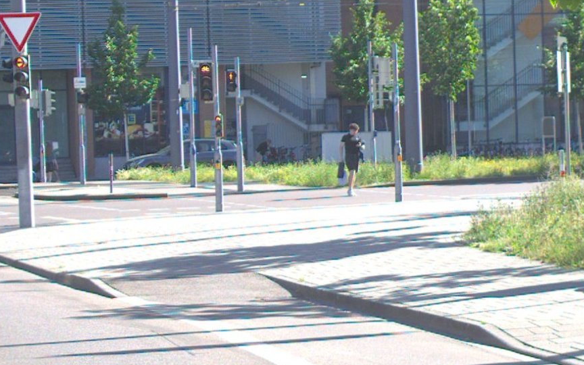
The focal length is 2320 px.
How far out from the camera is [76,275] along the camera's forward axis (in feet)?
92.5

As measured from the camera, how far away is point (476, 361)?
16.2 meters

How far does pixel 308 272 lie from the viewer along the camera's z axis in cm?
2591

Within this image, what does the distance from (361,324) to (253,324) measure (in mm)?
940

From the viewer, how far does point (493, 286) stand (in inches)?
872

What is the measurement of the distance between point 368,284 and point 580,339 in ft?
21.3

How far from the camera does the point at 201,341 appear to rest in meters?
18.2

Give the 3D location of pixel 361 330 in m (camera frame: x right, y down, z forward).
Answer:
(0.57, 1.21, 19.04)

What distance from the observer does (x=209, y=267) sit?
27314mm

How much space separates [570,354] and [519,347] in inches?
35.1

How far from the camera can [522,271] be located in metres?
23.7

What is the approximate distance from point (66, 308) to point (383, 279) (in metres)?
3.63

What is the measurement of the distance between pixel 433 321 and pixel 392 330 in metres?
0.78

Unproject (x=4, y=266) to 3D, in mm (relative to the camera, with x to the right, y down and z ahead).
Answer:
(-3780, 1097, 30444)

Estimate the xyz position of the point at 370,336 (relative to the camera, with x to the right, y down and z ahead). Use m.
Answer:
(0.63, 1.23, 18.65)

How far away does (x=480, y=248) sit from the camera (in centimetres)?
2750

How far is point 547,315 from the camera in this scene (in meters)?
18.7

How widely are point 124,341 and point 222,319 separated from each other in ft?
8.19
